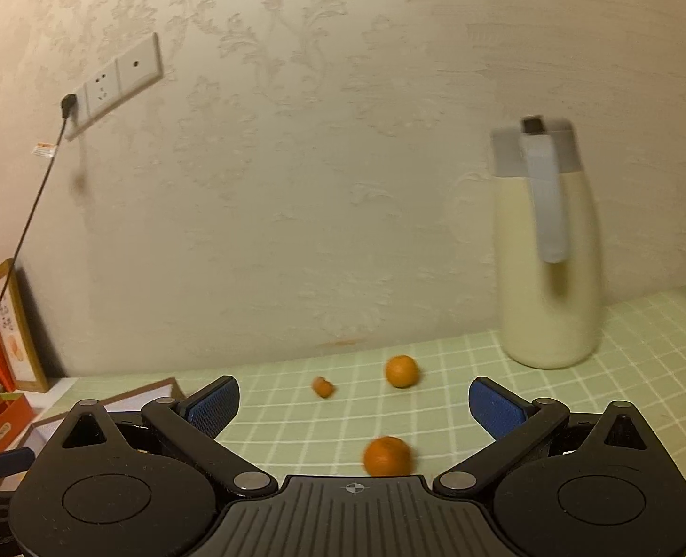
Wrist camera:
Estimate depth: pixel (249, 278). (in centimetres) 51.4 centimetres
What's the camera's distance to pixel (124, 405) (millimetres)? 441 millimetres
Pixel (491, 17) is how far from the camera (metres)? 0.338 metres
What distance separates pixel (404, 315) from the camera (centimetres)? 49.5 centimetres
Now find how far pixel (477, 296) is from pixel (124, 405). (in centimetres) 55.3 centimetres
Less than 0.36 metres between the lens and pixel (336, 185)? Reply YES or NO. NO
